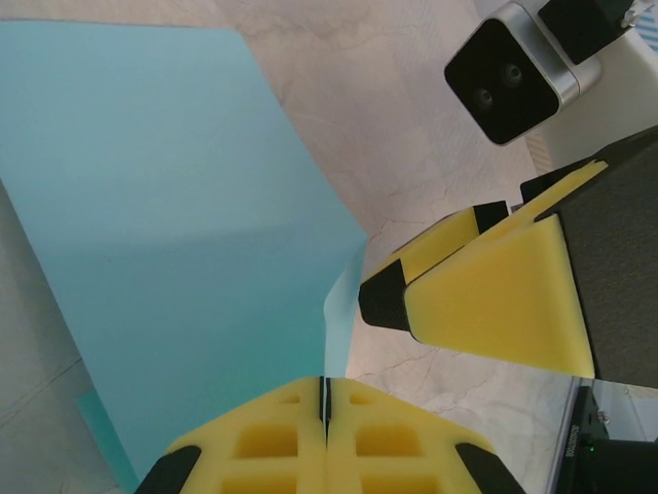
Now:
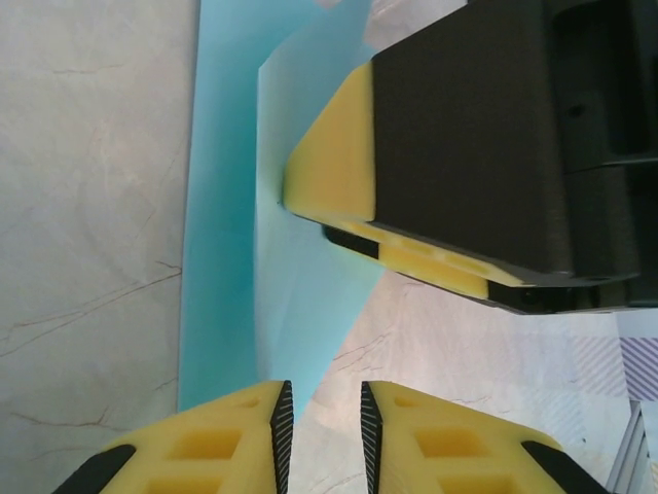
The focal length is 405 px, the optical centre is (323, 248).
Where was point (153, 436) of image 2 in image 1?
on the gripper
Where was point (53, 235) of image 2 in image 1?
out of view
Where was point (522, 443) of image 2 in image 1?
on the gripper
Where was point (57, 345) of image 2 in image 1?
out of view
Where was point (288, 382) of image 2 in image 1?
on the gripper
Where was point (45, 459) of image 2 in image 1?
out of view
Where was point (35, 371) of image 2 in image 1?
out of view
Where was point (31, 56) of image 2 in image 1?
out of view
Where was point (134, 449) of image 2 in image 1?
on the gripper
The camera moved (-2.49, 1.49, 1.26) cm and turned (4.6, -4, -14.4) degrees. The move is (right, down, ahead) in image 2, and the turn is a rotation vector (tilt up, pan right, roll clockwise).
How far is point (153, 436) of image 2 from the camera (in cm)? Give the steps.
Match in image 1: it moves with the camera, so can't triangulate
Estimated depth ≈ 6.5 cm
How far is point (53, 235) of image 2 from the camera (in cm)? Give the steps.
Match in image 1: out of view, so can't triangulate
Estimated depth ≈ 8.7 cm
